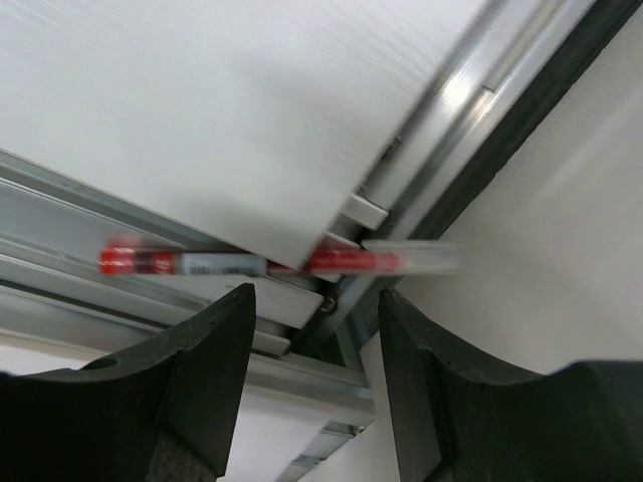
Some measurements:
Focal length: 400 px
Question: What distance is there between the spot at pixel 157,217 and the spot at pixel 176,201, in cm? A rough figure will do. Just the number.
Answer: 3

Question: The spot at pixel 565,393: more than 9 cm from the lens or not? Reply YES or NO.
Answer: NO

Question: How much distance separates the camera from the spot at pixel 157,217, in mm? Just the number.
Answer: 140

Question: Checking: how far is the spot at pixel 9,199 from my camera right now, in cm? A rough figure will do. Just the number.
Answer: 12

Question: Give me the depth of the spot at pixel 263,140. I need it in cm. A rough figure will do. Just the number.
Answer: 11

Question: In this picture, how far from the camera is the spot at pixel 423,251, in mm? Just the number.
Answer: 163

